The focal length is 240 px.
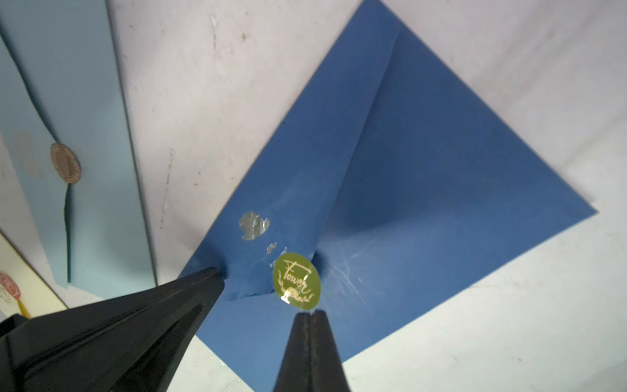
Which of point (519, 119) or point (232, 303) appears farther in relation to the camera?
point (232, 303)

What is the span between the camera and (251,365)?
18.1cm

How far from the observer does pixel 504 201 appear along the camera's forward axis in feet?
0.327

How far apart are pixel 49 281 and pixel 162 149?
20.6cm

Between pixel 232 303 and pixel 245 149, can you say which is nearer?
pixel 245 149

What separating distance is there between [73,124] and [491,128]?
220 mm

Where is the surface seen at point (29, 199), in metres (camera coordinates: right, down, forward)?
(-0.220, 0.002, 0.182)

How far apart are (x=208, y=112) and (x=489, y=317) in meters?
0.165

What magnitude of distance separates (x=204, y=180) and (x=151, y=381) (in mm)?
104

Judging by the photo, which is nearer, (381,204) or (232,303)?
(381,204)

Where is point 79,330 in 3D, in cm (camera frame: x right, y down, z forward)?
(-9.9, 5.3, 10.2)

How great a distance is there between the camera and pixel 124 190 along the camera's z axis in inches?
5.93

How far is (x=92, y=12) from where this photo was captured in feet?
0.371

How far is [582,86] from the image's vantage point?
81mm

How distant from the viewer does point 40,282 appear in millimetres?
224

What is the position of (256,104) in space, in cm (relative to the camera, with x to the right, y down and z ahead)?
(-2.7, -3.9, 11.0)

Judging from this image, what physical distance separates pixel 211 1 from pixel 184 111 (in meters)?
0.048

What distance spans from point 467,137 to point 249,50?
0.096 meters

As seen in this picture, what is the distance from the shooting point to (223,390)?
20.3 cm

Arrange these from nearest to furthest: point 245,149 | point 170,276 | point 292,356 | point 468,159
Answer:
point 292,356, point 468,159, point 245,149, point 170,276

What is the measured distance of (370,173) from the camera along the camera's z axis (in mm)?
109

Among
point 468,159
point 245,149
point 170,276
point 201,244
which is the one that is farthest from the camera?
point 170,276

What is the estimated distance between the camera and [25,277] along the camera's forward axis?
0.749ft
